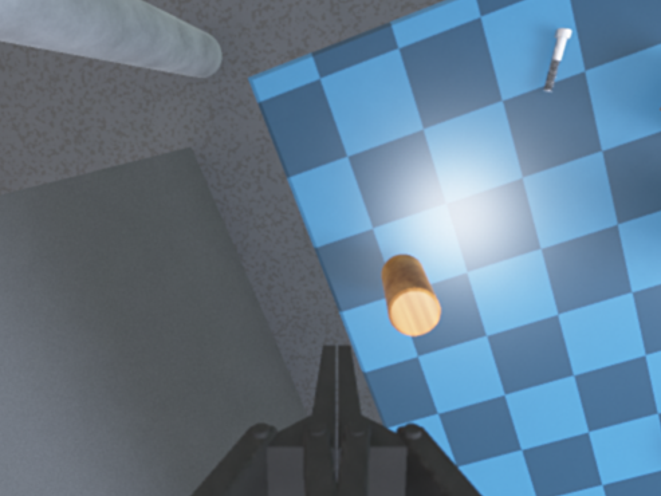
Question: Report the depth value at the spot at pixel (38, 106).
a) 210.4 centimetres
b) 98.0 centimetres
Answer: b

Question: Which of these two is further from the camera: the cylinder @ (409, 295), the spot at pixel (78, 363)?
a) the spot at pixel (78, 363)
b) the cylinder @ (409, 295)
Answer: a

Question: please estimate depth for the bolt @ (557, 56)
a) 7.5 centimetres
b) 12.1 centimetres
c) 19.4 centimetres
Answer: c

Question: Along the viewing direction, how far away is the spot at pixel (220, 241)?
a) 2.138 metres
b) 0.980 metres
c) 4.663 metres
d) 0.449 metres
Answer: b

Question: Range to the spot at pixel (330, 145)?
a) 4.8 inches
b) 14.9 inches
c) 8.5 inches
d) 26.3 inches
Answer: c

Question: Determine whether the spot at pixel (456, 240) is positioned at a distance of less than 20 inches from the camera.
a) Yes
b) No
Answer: a

